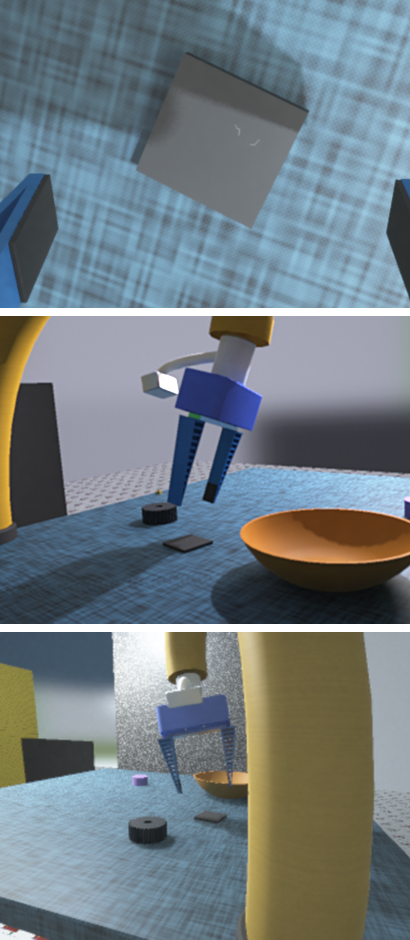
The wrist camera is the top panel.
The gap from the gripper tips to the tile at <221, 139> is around 2.0 in.
